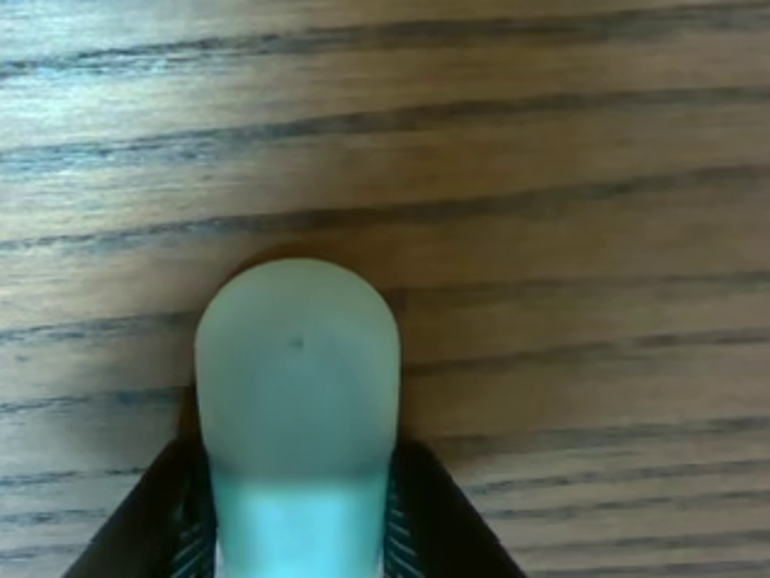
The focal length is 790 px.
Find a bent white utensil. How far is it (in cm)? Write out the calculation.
Position in the image: (299, 331)
Opposite edges: (207, 449), (392, 449)
Apparent size = 392 − 207 = 185 px
True size ≈ 2.1 cm
Depth = focal length × true size ÷ apparent size = 790 × 2.1 ÷ 185 = 9.0 cm
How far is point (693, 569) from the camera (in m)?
0.102
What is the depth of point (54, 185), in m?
0.084
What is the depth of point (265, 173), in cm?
8.4
